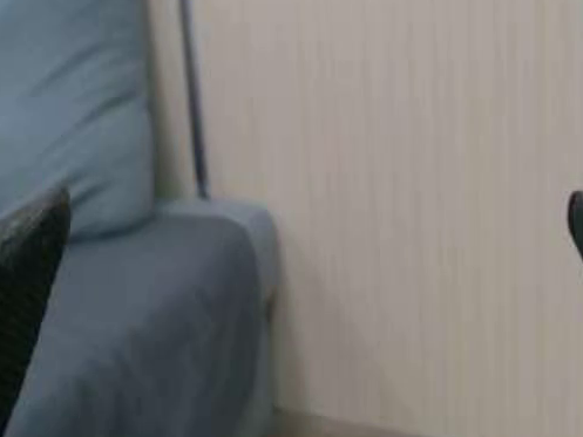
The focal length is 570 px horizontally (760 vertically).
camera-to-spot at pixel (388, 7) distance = 30.0 inches.
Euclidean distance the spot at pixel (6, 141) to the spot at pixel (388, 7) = 22.0 inches.
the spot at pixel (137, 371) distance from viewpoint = 23.6 inches.
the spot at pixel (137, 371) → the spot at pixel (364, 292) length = 15.3 inches.
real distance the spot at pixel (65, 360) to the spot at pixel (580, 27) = 24.7 inches.
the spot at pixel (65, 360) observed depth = 21.4 inches.
